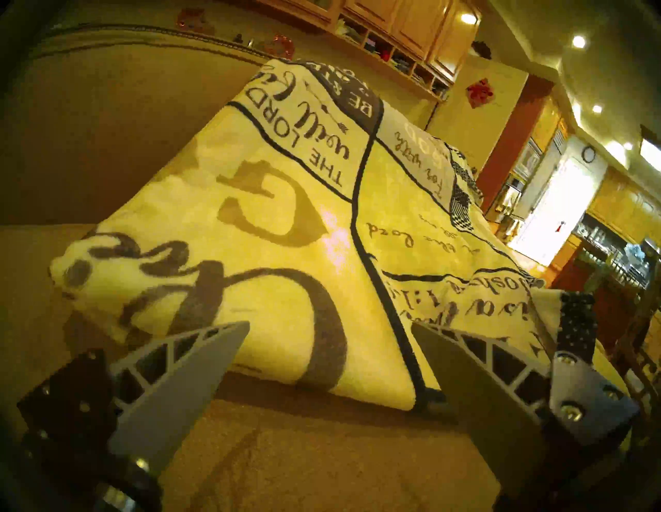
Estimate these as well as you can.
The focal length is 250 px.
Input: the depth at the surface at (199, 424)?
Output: approximately 12.2 cm
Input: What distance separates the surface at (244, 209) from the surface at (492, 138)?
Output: approximately 287.7 cm
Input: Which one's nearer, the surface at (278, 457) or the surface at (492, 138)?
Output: the surface at (278, 457)
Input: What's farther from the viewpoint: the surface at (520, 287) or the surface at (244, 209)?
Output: the surface at (520, 287)
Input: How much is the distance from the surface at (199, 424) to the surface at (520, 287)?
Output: approximately 37.2 cm
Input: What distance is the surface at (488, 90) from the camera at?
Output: approximately 219.0 cm
